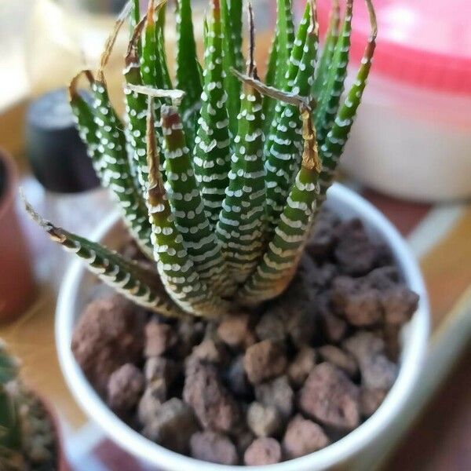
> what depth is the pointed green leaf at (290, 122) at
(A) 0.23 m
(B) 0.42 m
(A)
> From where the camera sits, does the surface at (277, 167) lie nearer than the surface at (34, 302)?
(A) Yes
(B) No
(A)
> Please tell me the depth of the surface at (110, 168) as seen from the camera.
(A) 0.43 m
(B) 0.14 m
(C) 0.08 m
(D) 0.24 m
(D)
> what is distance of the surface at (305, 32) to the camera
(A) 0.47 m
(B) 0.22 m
(B)
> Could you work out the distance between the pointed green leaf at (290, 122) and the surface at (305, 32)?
0.02 m
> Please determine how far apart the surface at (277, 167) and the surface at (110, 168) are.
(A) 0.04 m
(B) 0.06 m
(A)
